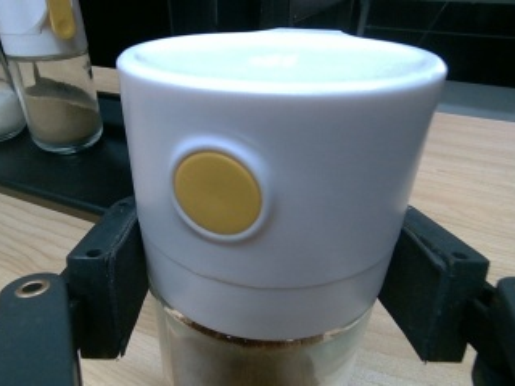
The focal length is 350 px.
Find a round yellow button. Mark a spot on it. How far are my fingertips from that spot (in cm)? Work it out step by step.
Where the fingertips would meet: at (255, 219), depth: about 11.2 cm
Round yellow button: at (218, 193), depth: about 4.5 cm
Forward = object depth - fingertip depth = 4.5 - 11.2 = -6.7 cm
Right of the fingertips: about -1.0 cm
Down from the fingertips: about -0.8 cm
Distance = sqrt(forward^2 + right^2 + down^2) = sqrt((-6.7)^2 + (-1.0)^2 + (-0.8)^2) = 6.8 cm
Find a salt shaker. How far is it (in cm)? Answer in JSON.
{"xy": [39, 24], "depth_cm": 23.6}
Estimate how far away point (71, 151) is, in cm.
29.6
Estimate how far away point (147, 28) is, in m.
1.374
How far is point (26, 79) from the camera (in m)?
0.260
